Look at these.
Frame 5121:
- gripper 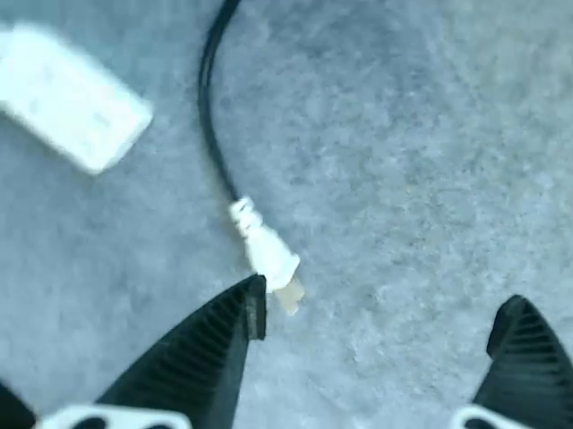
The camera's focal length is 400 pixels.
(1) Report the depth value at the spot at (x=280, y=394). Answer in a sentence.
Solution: Looking through the camera, the spot at (x=280, y=394) is about 208 mm away.
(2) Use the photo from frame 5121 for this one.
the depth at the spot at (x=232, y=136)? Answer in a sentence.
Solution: From where the picture was taken, the spot at (x=232, y=136) is about 160 mm away.
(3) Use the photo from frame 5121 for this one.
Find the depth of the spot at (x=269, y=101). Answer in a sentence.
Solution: Along the camera's viewing axis, the spot at (x=269, y=101) is 156 mm out.
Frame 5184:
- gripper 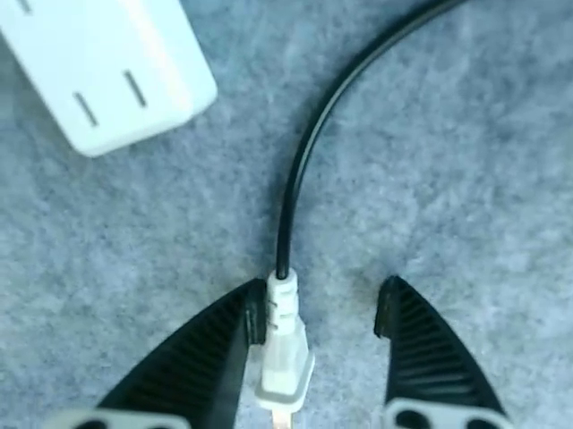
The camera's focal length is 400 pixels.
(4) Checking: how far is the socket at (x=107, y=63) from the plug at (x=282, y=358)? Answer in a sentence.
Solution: distance from the socket at (x=107, y=63) to the plug at (x=282, y=358) is roughly 86 mm
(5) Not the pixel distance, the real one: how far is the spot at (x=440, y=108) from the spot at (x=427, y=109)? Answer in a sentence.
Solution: The spot at (x=440, y=108) and the spot at (x=427, y=109) are 3 mm apart.
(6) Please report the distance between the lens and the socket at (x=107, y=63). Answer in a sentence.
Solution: The camera is separated from the socket at (x=107, y=63) by 76 mm.
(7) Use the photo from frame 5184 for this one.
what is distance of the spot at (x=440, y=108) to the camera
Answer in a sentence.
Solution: The distance between the lens and the spot at (x=440, y=108) is 86 mm.
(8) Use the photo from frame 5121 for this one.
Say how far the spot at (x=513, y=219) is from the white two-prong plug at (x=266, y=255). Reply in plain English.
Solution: Straight-line distance, the spot at (x=513, y=219) to the white two-prong plug at (x=266, y=255): 108 mm.
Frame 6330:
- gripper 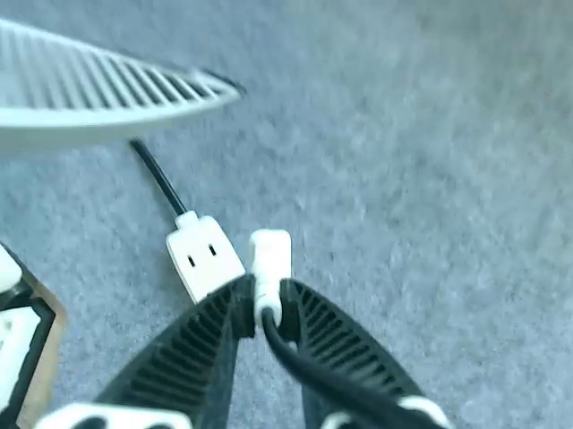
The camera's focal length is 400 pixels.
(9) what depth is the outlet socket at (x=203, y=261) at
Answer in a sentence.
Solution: Seen from the camera, the outlet socket at (x=203, y=261) lies at a depth of 211 mm.
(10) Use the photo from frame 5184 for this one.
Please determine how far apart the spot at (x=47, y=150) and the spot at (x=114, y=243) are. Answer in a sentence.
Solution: From the spot at (x=47, y=150) to the spot at (x=114, y=243) it is 30 mm.
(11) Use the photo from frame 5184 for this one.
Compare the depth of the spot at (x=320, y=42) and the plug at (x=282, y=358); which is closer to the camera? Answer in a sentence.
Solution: Of the spot at (x=320, y=42) and the plug at (x=282, y=358), the one in front from the camera's view is the spot at (x=320, y=42).
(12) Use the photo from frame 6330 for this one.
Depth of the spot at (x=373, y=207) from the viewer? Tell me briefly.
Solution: The spot at (x=373, y=207) sits 231 mm from the camera.
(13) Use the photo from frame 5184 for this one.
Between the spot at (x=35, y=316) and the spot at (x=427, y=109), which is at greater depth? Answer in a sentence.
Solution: Of the pair the spot at (x=35, y=316) and the spot at (x=427, y=109), the one farther out is the spot at (x=35, y=316).
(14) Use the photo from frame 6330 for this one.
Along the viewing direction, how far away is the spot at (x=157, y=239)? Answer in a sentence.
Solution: The estimated depth of the spot at (x=157, y=239) from the camera is 226 mm.
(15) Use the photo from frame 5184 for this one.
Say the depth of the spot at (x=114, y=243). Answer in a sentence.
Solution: The spot at (x=114, y=243) lies at roughly 118 mm from the camera.
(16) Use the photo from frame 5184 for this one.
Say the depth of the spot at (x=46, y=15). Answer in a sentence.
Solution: The spot at (x=46, y=15) appears at a camera distance of 73 mm.
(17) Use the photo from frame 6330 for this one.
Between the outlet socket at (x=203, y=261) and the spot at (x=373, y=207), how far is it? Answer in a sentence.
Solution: The actual distance between the spot at (x=373, y=207) and the outlet socket at (x=203, y=261) is close to 99 mm.
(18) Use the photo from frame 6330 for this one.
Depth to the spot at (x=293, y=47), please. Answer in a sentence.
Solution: From the look of it, the spot at (x=293, y=47) is 247 mm from the camera.
